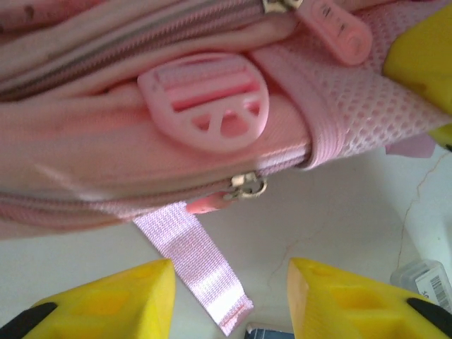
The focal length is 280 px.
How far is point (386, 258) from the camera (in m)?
0.23
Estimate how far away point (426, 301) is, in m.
0.06
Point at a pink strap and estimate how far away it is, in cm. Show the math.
Pixel: (174, 231)
Opposite edges: (180, 278), (217, 248)
Apparent size = √((217 - 180)² + (278 - 248)²) = 48 px
Actual size ≈ 3.0 cm
Depth = focal length × actual size / apparent size = 280 × 3.0 / 48 = 17.5 cm
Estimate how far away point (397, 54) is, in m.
0.09
